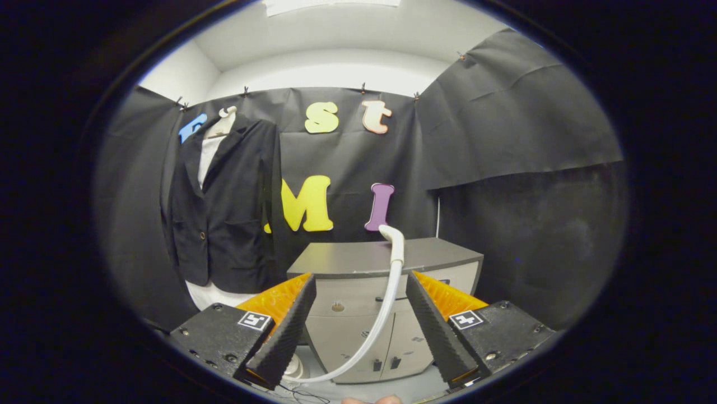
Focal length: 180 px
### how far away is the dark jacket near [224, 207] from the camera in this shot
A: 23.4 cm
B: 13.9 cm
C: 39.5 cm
C

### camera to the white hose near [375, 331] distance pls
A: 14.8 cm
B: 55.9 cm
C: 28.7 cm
C

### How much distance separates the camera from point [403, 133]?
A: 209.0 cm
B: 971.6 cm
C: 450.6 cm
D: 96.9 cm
D

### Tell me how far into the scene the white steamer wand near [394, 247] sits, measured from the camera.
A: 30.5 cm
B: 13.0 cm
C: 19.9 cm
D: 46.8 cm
D

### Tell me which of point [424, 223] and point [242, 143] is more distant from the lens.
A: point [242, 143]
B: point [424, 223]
B

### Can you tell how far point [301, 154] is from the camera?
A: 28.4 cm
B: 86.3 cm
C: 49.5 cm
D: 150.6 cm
B

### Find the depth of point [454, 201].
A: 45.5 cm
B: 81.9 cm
B

